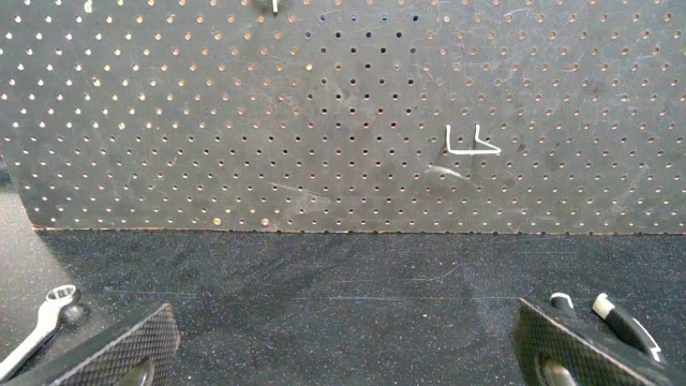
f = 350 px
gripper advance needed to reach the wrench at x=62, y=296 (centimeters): 13.7
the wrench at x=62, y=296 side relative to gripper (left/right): left
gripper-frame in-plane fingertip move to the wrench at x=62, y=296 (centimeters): 24.2 left and 13.4 down
